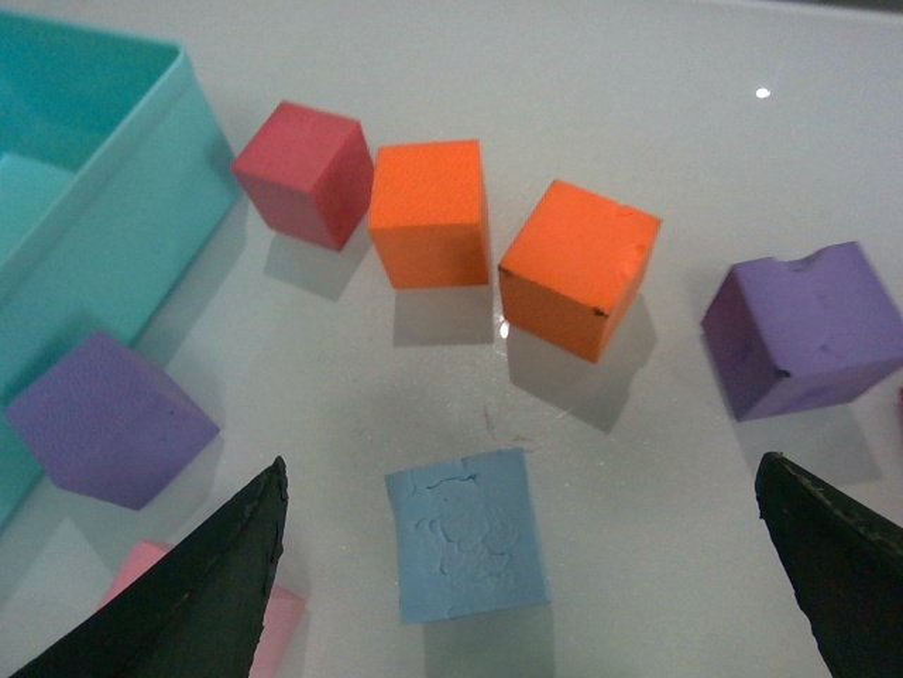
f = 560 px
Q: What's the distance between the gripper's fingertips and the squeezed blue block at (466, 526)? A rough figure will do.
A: 14cm, roughly.
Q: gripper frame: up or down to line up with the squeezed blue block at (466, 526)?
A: Move the gripper down.
